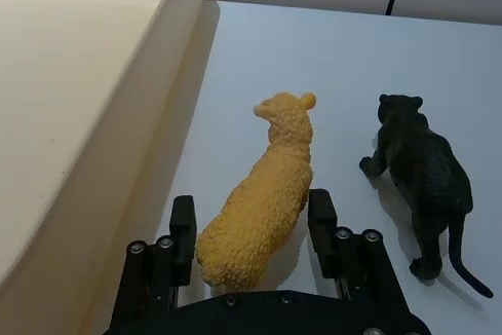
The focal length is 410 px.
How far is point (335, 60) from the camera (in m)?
0.307
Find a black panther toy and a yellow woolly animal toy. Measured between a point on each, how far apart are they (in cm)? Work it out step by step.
Black panther toy: at (423, 169), depth ~ 16.6 cm
Yellow woolly animal toy: at (264, 190), depth ~ 16.2 cm
Offset across the image ~ 6.6 cm
Depth offset = 16.6 - 16.2 = 0.4 cm
Total distance = sqrt(offset across the image**2 + depth offset**2) = sqrt(6.6**2 + 0.4**2) = 6.6 cm
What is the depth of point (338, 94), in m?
0.281
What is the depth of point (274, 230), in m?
0.156
